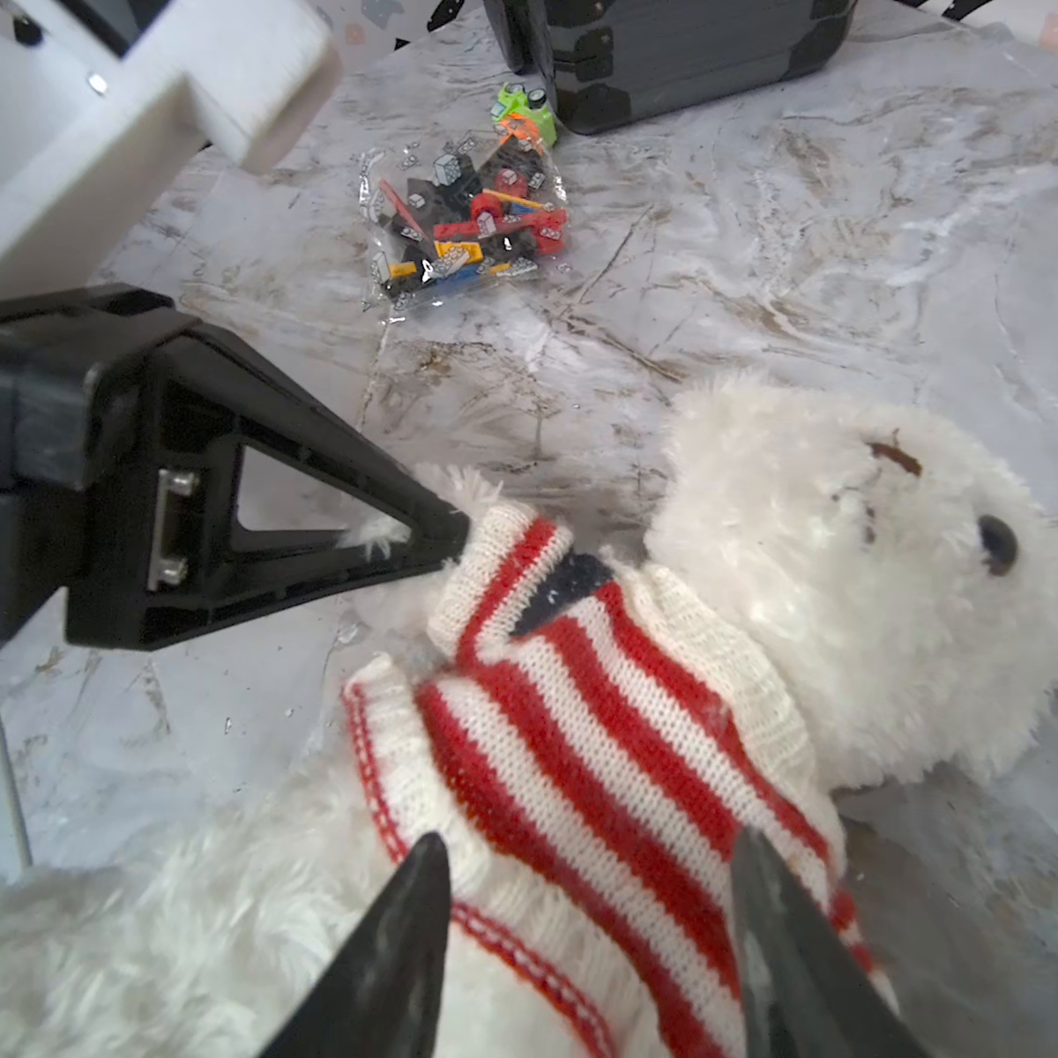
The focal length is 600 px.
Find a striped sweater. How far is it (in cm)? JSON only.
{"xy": [595, 747], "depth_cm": 13.6}
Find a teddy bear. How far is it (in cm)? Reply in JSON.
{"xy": [830, 641], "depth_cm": 14.7}
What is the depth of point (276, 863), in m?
0.135
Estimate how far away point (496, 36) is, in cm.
49.0
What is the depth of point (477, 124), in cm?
44.6
